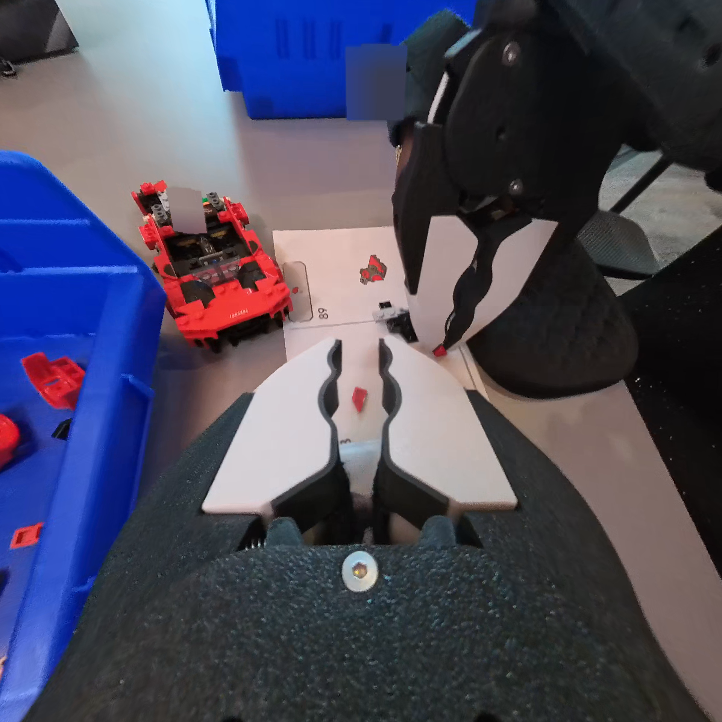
Input: distance from the red lego car at column 214, row 269 to the blue parts bin at column 97, row 351? Round it.
Output: Approximately 8 centimeters
Input: What's the depth to the point at column 50, row 299? Round it.
Output: Approximately 16 centimeters
Input: How far away from the viewer does the open instruction booklet at column 343, row 250 sit? Round it.
Output: Approximately 24 centimeters
Input: What's the distance to the point at column 93, row 681 from the camera position? Round it.
Output: Approximately 4 centimeters
Input: depth of the red lego car at column 214, row 269
Round it.
Output: Approximately 18 centimeters
Input: How far does the blue parts bin at column 97, row 351 lie from the point of view of this shot? Round it.
Output: Approximately 13 centimeters
